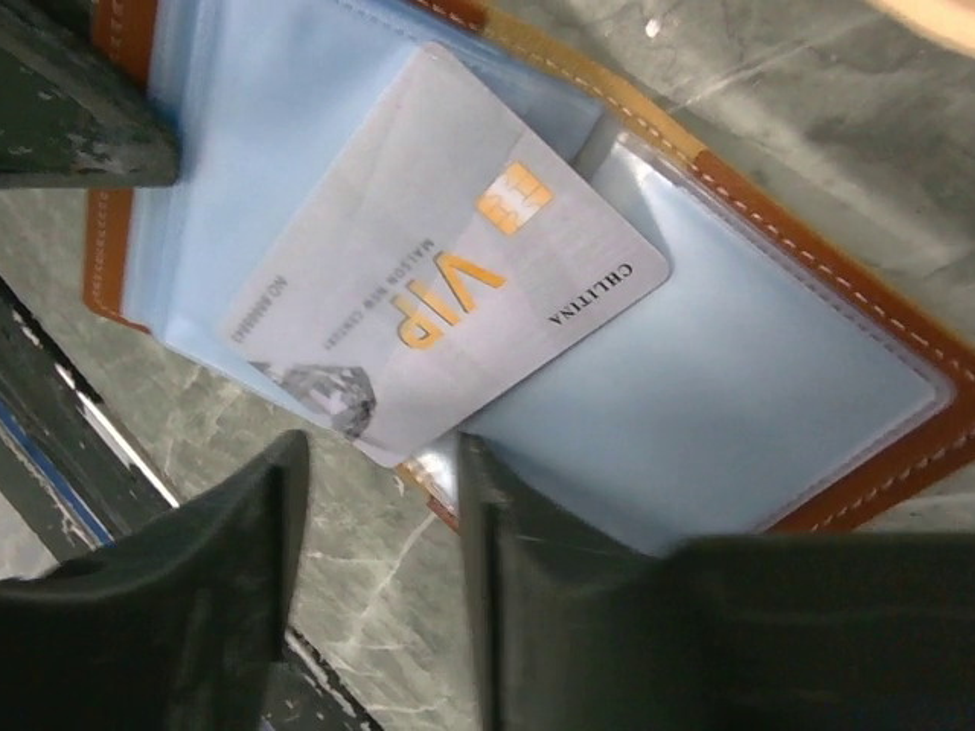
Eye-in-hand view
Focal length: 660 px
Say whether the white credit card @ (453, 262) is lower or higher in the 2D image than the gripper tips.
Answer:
Higher.
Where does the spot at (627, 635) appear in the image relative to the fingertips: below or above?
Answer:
Below.
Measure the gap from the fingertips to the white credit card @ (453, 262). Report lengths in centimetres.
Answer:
4.8 centimeters.
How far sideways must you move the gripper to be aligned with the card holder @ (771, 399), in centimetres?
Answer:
Right by 7.0 centimeters.
